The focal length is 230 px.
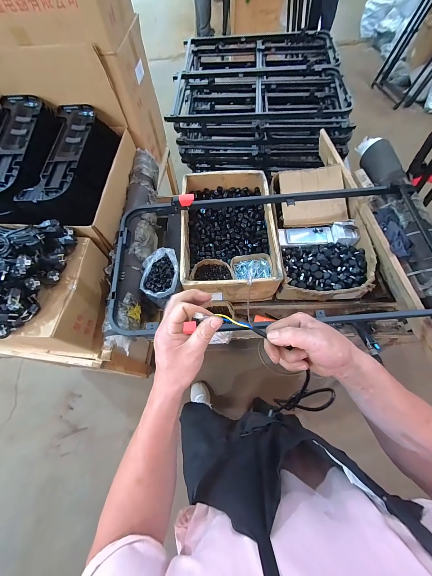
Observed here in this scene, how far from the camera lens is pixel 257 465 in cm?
34.1

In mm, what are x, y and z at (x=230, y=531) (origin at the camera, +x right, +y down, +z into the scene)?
(16, 266, 253)

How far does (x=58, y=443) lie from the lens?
1.30m

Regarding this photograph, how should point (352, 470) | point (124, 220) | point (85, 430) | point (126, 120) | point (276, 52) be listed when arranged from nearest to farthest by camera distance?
point (352, 470) < point (124, 220) < point (126, 120) < point (85, 430) < point (276, 52)

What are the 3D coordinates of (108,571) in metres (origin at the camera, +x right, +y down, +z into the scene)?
(-0.120, 0.318, 0.259)

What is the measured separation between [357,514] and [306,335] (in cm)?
19.5

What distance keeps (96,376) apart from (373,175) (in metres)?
1.80

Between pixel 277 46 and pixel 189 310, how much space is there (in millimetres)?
2404

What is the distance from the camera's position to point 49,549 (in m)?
1.16

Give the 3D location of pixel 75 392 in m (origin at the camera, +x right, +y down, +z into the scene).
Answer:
(-0.855, 0.638, 1.405)

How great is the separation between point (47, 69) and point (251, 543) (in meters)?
1.36

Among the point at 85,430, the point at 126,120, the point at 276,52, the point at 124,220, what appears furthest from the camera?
the point at 276,52

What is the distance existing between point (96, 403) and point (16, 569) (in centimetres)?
78.0

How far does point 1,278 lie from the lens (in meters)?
0.59

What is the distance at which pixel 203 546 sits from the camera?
249 mm

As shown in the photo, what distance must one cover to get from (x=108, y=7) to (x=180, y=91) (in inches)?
34.86

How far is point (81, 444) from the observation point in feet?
4.37

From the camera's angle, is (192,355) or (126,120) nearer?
(192,355)

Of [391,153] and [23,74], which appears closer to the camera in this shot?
[23,74]

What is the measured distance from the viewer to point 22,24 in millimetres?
718

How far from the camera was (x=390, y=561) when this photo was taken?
0.673 feet

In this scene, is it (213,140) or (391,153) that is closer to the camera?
(391,153)

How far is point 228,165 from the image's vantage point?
60.76 inches
